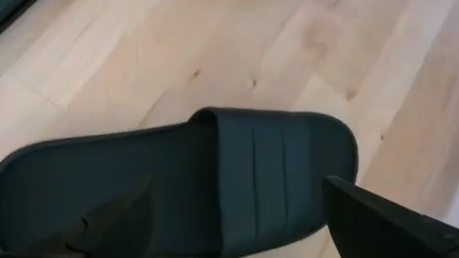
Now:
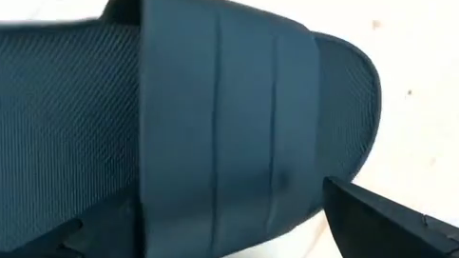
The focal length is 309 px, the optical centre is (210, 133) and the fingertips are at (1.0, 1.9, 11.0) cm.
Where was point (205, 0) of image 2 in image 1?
[247, 115]
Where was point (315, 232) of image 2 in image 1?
[325, 239]
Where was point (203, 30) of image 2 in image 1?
[248, 131]
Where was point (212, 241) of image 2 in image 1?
[256, 235]
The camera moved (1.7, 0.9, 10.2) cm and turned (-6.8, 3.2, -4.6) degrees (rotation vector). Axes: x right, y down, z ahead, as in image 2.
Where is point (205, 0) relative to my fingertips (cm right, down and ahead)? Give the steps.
In image 1: (247, 115)
Lens distortion: small
Corrected for the turn = (247, 115) rotated by (6.8, -3.2, 4.6) degrees = (233, 80)
Disparity in y = 80 − 0 = 80 px
Pixels from centre = 80 − 133 = -53 px
Depth = (focal length × move down − pixels from centre × move ahead) / disparity = (309 × 0.9 − (-53) × 10.2) / 80 = (278.1 − (-540.6)) / 80 = 818.7 / 80 = 10.2 cm
Right of the camera = (x − centre x) × depth / focal length = (205 − 210) × 10.2 / 309 = -0.2 cm
Down from the camera = (y − centre y) × depth / focal length = (0 − 133) × 10.2 / 309 = -4.4 cm
Offset = (right, down, depth) − fingertips = (-0.2, -4.4, 10.2) − (1.0, 1.9, 11.0) = (-1.2, -6.3, -0.8) cm
Is that point where the fingertips would close? no
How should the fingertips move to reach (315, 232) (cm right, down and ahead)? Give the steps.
In image 1: (325, 239)
Lens distortion: small
Corrected for the turn = (325, 239) rotated by (6.8, -3.2, 4.6) degrees = (295, 206)
Disparity in y = 206 − 232 = -26 px
Pixels from centre = 206 − 133 = 73 px
Depth = (focal length × move down − pixels from centre × move ahead) / disparity = (309 × 0.9 − 73 × 10.2) / (-26) = (278.1 − 744.6) / (-26) = -466.5 / (-26) = 17.9 cm
Right of the camera = (x − centre x) × depth / focal length = (315 − 210) × 17.9 / 309 = 6.1 cm
Down from the camera = (y − centre y) × depth / focal length = (232 − 133) × 17.9 / 309 = 5.7 cm
Offset = (right, down, depth) − fingertips = (6.1, 5.7, 17.9) − (1.0, 1.9, 11.0) = (5.1, 3.8, 6.9) cm
Is that point where the fingertips would close? no
